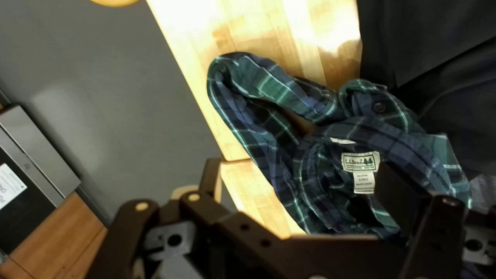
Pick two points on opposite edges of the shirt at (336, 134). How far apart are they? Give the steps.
Actual size: about 17.6 cm
Endpoints: (269, 182), (392, 95)
Size in the image = sqrt((392 - 269)^2 + (182 - 95)^2) = 151 px
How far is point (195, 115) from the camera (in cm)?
179.8
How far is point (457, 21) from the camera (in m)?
0.263
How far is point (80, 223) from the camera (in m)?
2.528
